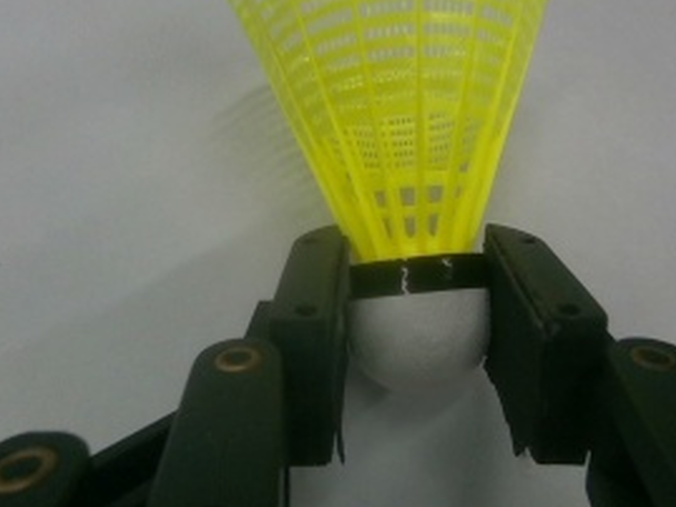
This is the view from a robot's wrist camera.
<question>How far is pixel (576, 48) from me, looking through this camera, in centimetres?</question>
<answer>Around 15.8 centimetres.</answer>
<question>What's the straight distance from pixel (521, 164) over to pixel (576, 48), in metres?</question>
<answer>Around 0.049 metres.</answer>
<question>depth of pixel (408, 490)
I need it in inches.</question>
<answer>Around 4.1 inches.</answer>
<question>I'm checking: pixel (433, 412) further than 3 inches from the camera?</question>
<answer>Yep.</answer>
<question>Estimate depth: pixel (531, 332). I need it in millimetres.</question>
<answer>Around 70 millimetres.</answer>
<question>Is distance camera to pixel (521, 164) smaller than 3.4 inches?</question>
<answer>Nope.</answer>
